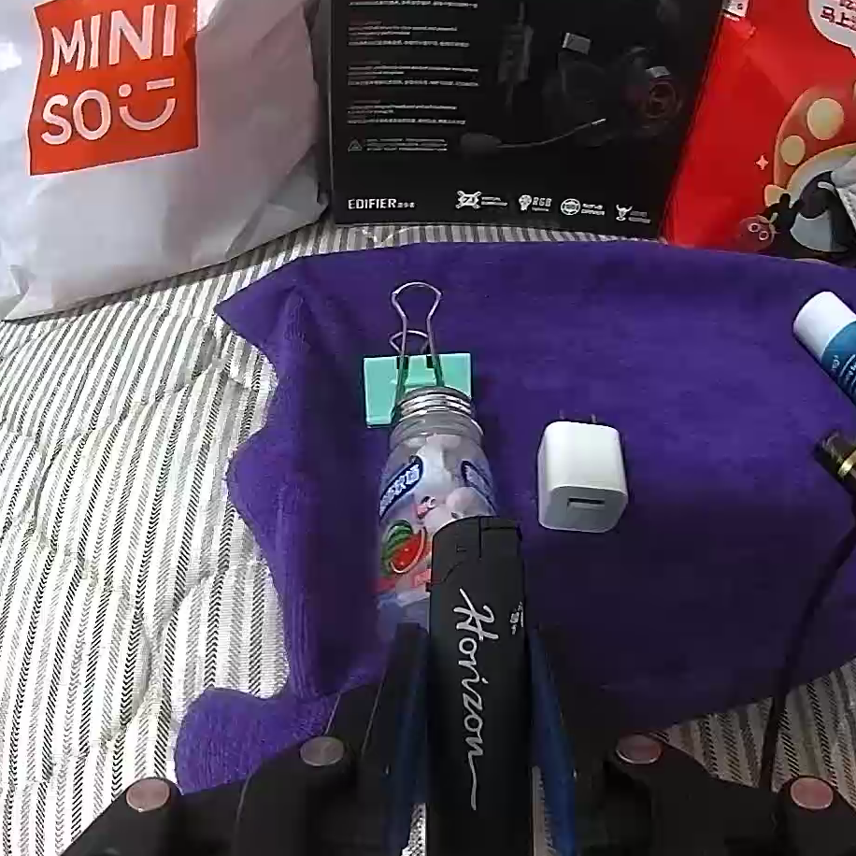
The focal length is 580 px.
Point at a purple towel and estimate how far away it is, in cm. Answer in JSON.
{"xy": [674, 345], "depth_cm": 27.0}
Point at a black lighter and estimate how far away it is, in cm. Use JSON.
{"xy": [477, 594], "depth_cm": 12.2}
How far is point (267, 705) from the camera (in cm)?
12.1
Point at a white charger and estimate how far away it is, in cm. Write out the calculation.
Location: (580, 463)
Endpoints: (582, 422), (582, 531)
Apparent span = 531 - 422 = 109 px
Real span ≈ 3.7 cm
Distance from the camera = focal length * real span / apparent span = 580 * 3.7 / 109 = 19.7 cm
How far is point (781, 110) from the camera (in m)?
0.246
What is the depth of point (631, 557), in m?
0.198
